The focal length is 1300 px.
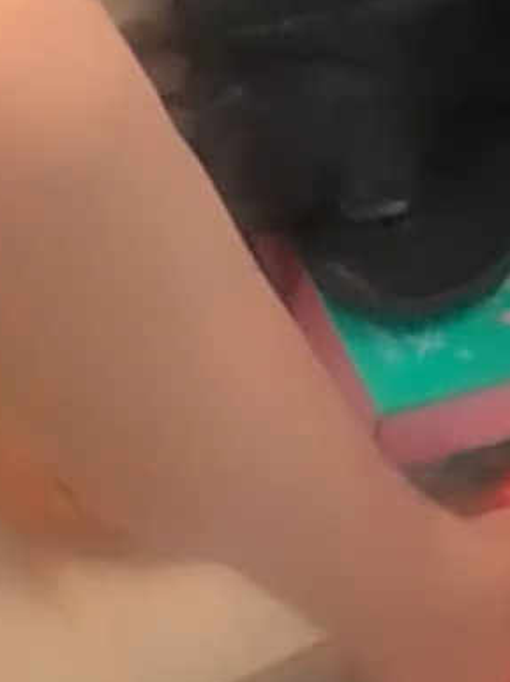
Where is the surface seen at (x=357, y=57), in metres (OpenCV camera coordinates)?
(0.057, -0.154, 0.704)

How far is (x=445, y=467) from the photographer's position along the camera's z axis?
29.87 inches

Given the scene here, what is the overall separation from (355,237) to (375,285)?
0.028 meters

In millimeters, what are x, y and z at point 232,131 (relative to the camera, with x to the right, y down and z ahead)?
(-12, -118, 731)

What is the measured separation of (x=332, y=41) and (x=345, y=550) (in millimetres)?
270

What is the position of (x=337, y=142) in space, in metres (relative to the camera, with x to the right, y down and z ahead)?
(0.047, -0.110, 0.723)

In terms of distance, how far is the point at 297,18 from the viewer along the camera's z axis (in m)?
0.703

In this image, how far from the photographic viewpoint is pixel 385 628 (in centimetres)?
64.6

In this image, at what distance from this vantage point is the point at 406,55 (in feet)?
2.292

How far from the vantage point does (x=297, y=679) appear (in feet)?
2.303

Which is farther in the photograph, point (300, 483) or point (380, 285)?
point (380, 285)

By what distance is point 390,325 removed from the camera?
0.727m

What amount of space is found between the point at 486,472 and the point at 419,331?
0.294ft

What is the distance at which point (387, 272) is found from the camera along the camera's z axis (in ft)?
2.386

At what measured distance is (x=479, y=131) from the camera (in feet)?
2.359

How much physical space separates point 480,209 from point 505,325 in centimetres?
6.6

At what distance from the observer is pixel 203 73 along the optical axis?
73.0 centimetres

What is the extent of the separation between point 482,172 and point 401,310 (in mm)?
88

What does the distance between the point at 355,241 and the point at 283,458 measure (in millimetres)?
196
